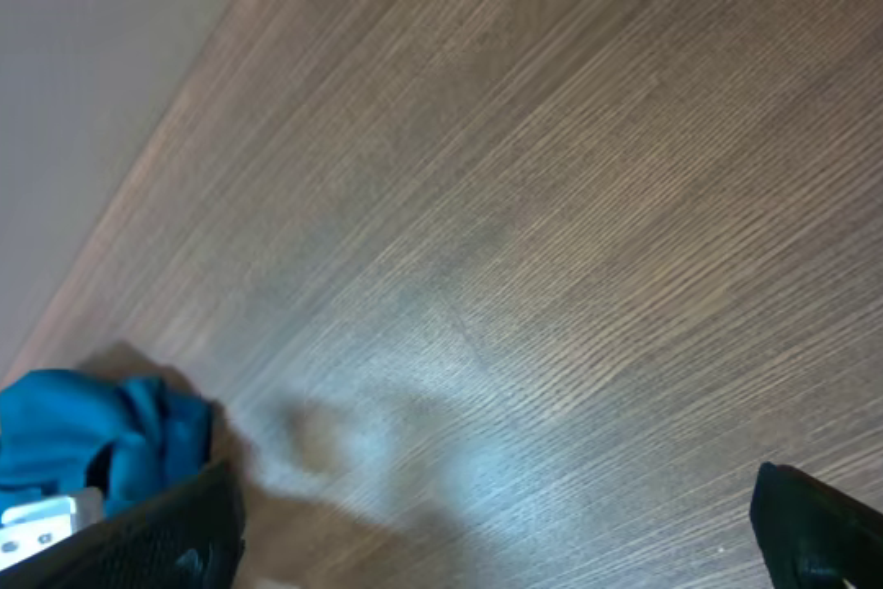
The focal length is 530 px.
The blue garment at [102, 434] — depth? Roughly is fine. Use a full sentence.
The scene depth at the blue garment is 0.40 meters.
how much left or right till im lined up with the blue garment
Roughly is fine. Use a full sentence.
The TCP must translate sideways to align with the blue garment, by 0.31 meters left.
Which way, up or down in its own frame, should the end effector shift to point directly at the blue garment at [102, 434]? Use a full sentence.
In the gripper frame, pointing straight at the blue garment at [102, 434] requires the gripper to move down.
